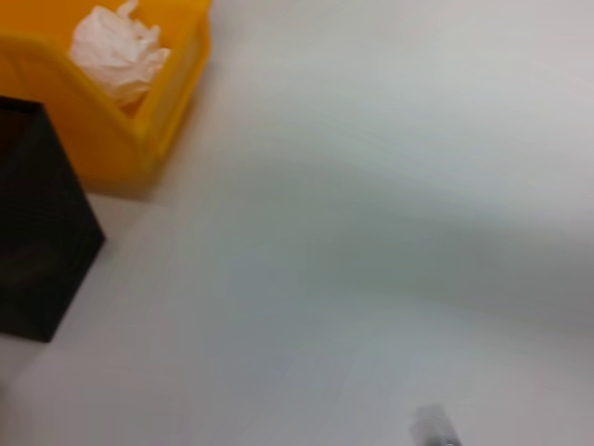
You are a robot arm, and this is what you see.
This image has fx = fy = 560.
The trash can near [148, 121] and the point at [43, 380] sit about 15.0 centimetres from each other.
Measured in 3D, the distance from the pen holder near [38, 251] to the point at [196, 202] is 11.0 centimetres.
From where the picture was taken, the pen holder near [38, 251] is about 27.6 centimetres away.
The depth of the point at [196, 202] is 36.2 centimetres.
The camera is separated from the trash can near [148, 121] by 32.5 centimetres.
The straight-line distance between the point at [436, 56] and the point at [348, 166] is 13.7 centimetres.
